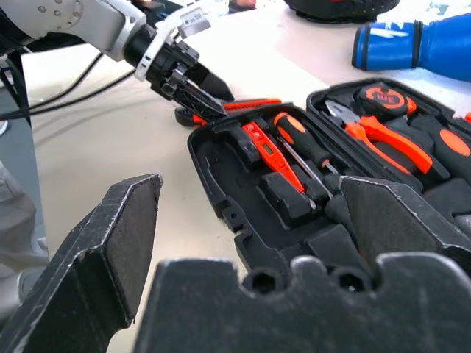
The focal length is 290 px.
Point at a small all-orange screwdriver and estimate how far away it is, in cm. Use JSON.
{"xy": [268, 154], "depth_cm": 27.9}
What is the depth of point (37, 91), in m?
0.40
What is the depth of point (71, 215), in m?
0.25
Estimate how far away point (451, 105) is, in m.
0.33
